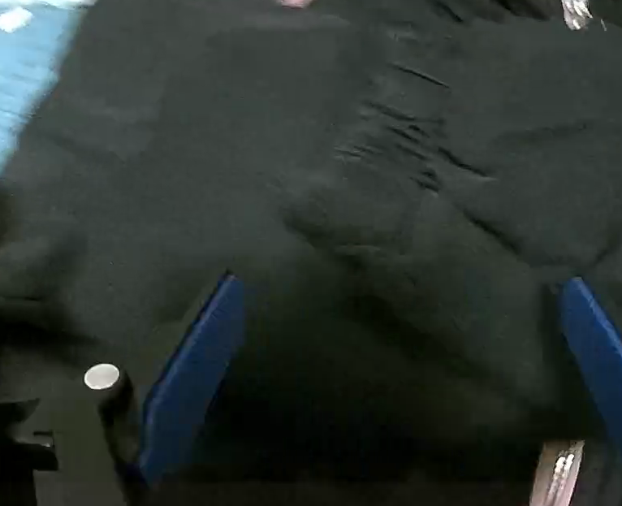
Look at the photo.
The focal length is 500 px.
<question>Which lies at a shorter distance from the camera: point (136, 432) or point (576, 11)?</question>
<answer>point (136, 432)</answer>
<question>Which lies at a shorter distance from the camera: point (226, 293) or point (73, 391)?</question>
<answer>point (73, 391)</answer>
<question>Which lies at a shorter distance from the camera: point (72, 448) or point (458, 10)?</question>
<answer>point (72, 448)</answer>
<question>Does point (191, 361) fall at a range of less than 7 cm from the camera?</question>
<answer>nope</answer>
